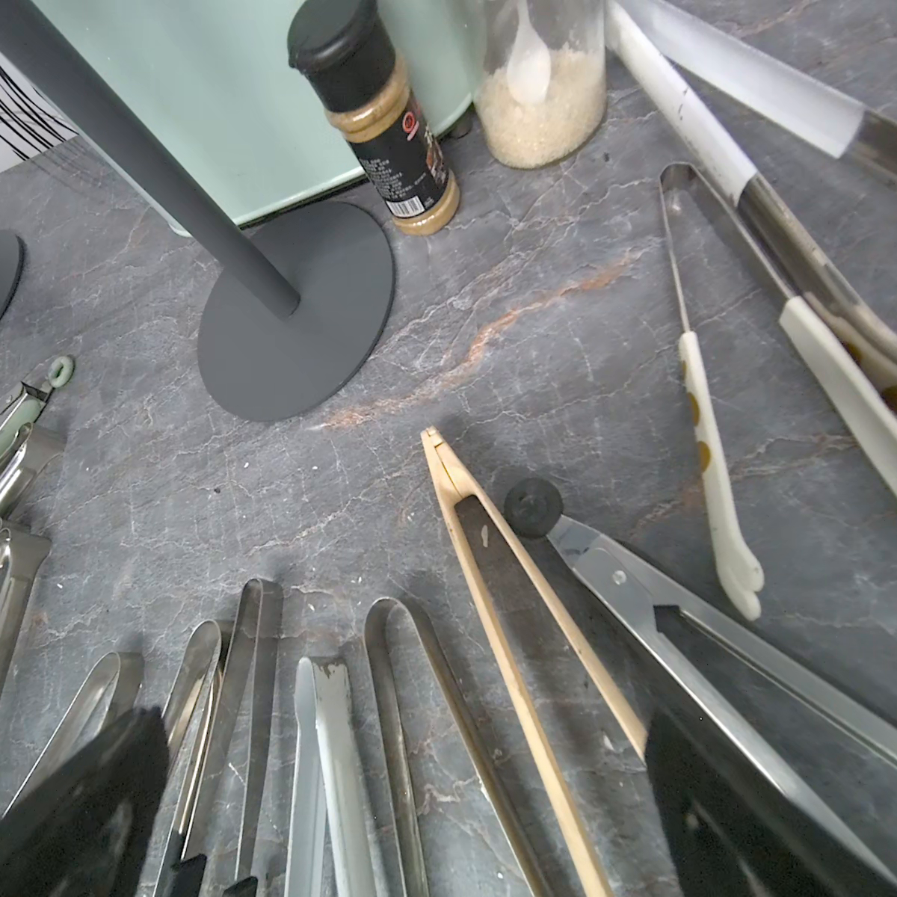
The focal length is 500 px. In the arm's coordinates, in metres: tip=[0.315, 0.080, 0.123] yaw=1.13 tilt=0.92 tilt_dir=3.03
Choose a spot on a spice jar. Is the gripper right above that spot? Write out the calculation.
Spice jar: at (346, 57)
Where the gripper would land: (510, 704)
Gap right in the picture: about -0.031 m
Gap up in the picture: about 0.214 m
Picture right, in the arm's axes = (cos(yaw), sin(yaw)) = (cos(1.13), sin(1.13)) = (0.427, 0.904)
Picture up, in the arm's axes = (-sin(yaw), cos(yaw)) = (-0.904, 0.427)
Move = gap right * picture right + gap up * picture up = -0.031 * (0.427, 0.904) + 0.214 * (-0.904, 0.427) = (-0.207, 0.063) m
New position = tip + move = (0.315, 0.080) + (-0.207, 0.063) = (0.108, 0.143) m
Distance to move = sqrt((-0.207)^2 + 0.063^2) = 0.216 m
Lined up (within 0.02 m)? 0.216 >= 0.02, so no
